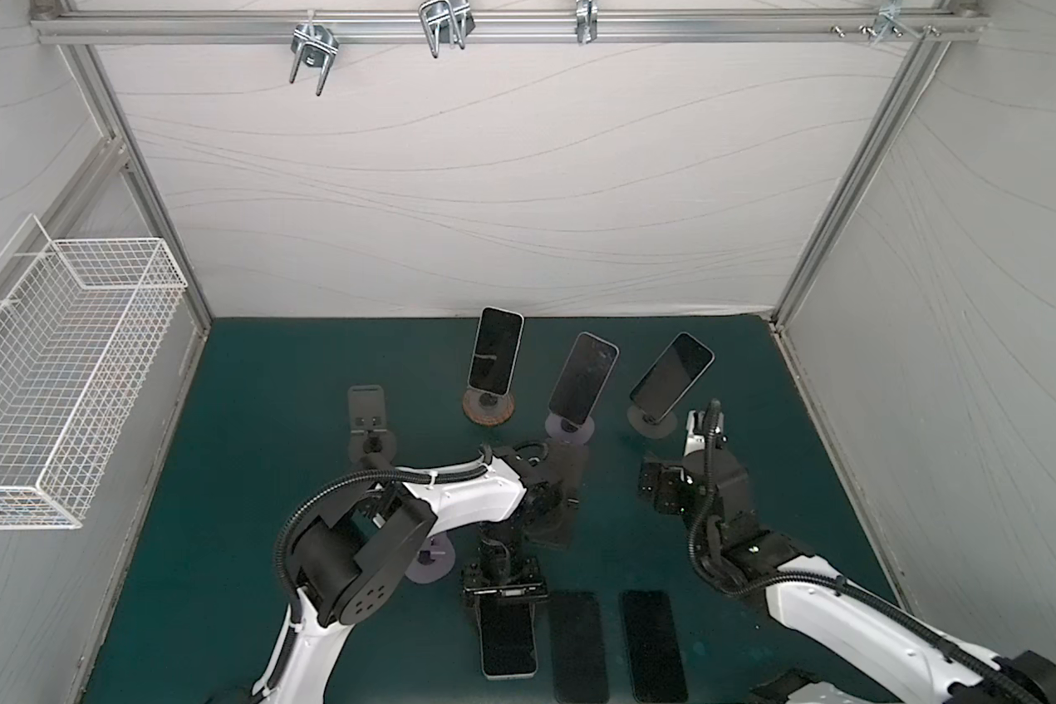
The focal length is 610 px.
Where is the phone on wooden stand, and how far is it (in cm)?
(502, 330), 102.1 cm
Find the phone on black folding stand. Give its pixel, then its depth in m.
(656, 666), 0.816 m
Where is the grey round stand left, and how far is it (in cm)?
(371, 446), 105.8 cm
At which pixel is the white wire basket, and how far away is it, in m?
(14, 407), 0.701 m
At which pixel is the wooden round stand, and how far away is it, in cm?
(486, 411), 110.1 cm
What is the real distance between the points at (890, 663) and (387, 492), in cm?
44.4
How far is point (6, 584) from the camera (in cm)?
72.9
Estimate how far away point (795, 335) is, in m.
1.285
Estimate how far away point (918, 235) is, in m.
0.912
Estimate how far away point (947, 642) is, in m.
0.470
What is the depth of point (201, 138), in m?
0.976
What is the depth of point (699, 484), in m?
0.661
